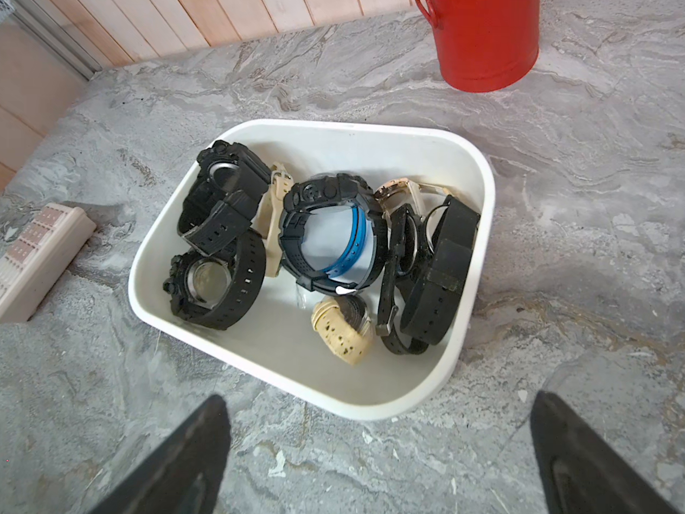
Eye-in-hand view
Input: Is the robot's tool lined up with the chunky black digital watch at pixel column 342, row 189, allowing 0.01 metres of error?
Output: No.
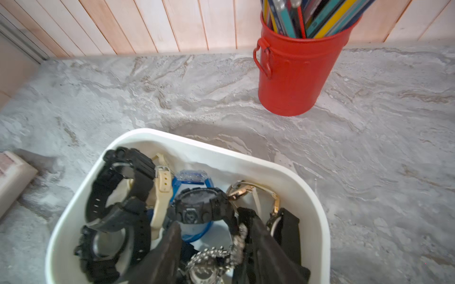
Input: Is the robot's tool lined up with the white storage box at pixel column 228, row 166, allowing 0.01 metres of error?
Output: No.
